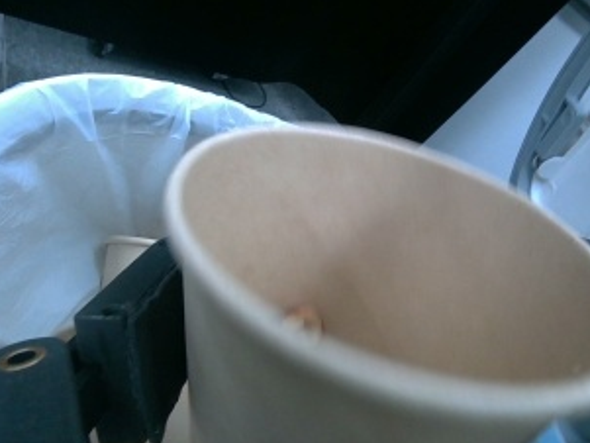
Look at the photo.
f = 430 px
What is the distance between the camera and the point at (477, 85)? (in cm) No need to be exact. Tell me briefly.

The camera is separated from the point at (477, 85) by 133 centimeters.

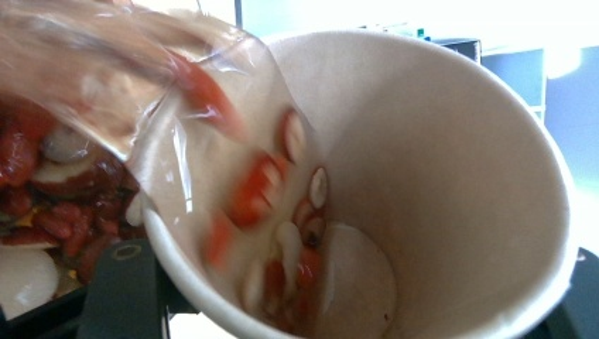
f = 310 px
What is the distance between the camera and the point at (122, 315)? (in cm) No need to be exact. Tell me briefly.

The camera is separated from the point at (122, 315) by 5 centimeters.

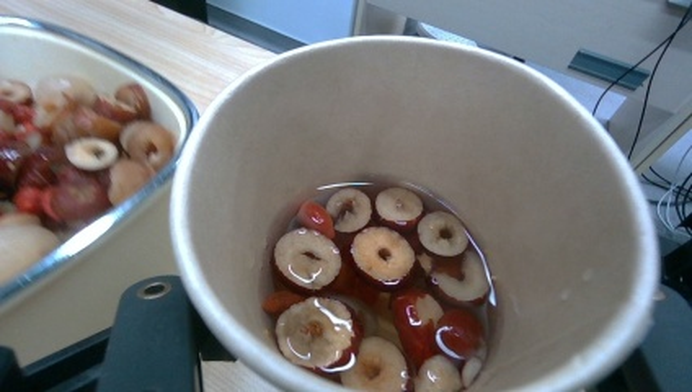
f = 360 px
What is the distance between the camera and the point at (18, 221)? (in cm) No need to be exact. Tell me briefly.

The camera is separated from the point at (18, 221) by 10 centimeters.

